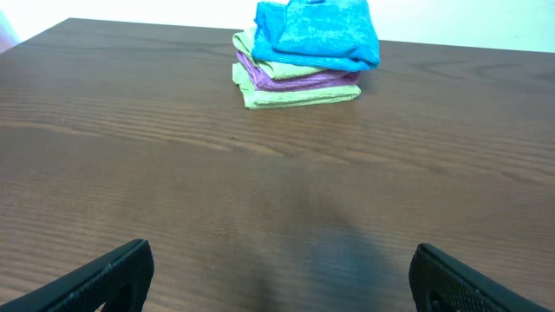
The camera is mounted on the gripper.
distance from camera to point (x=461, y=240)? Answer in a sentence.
Point (x=461, y=240) lies at roughly 9.7 in from the camera.
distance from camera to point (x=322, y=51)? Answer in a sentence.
Point (x=322, y=51) lies at roughly 12.8 in from the camera.
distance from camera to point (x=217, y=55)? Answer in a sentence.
Point (x=217, y=55) lies at roughly 19.2 in from the camera.
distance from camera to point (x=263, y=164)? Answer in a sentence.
Point (x=263, y=164) lies at roughly 12.1 in from the camera.
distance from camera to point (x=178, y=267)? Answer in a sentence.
Point (x=178, y=267) lies at roughly 8.8 in from the camera.
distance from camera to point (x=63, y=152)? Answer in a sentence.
Point (x=63, y=152) lies at roughly 12.4 in from the camera.
